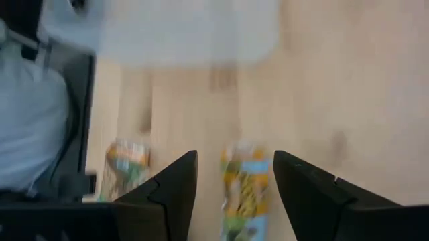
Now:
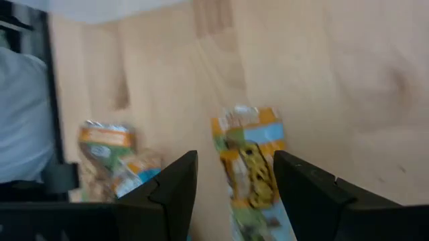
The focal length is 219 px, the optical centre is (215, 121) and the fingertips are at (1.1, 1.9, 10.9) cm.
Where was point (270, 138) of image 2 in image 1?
[259, 170]
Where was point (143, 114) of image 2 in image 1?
[161, 140]
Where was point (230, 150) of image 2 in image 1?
[231, 173]
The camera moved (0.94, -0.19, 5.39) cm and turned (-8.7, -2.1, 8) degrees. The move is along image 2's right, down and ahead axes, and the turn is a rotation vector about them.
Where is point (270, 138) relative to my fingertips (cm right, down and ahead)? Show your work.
In image 1: (259, 170)
Lens distortion: small
With the camera's turn undone = (259, 170) rotated by (8.7, 2.1, -8) degrees = (270, 129)
Shift in y = 129 − 138 = -9 px, too small to triangulate
Estimated depth ≈ 11.6 cm
Right of the camera = (x − centre x) × depth / focal length = (270 − 215) × 11.6 / 219 = 2.9 cm
Down from the camera = (y − centre y) × depth / focal length = (138 − 121) × 11.6 / 219 = 0.9 cm
From the fingertips = (right, down, depth) − fingertips = (2.9, 0.9, 11.6) − (1.1, 1.9, 10.9) = (1.8, -1.0, 0.7) cm
Between the fingers? maybe
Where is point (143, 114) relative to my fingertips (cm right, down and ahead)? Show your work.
In image 1: (161, 140)
Lens distortion: small
With the camera's turn undone = (161, 140) rotated by (8.7, 2.1, -8) degrees = (170, 113)
Shift in x = 170 − 143 = 27 px
Pixels from centre = 170 − 215 = -45 px
Depth = (focal length × move right − pixels from centre × move ahead) / shift = (219 × 0.94 − (-45) × 5.39) / 27 = (205.86 − (-242.55)) / 27 = 448.41 / 27 = 16.6 cm
Right of the camera = (x − centre x) × depth / focal length = (143 − 215) × 16.6 / 219 = -5.5 cm
Down from the camera = (y − centre y) × depth / focal length = (114 − 121) × 16.6 / 219 = -0.5 cm
From the fingertips = (right, down, depth) − fingertips = (-5.5, -0.5, 16.6) − (1.1, 1.9, 10.9) = (-6.6, -2.4, 5.7) cm
Between the fingers? no
